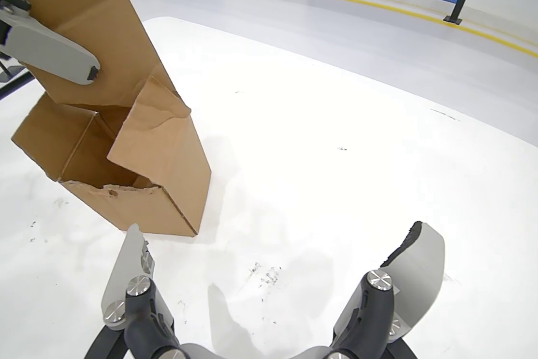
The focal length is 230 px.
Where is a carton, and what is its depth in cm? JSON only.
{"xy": [96, 157], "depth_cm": 19.8}
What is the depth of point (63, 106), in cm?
16.7
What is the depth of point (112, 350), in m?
0.077
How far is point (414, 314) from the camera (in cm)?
6.9
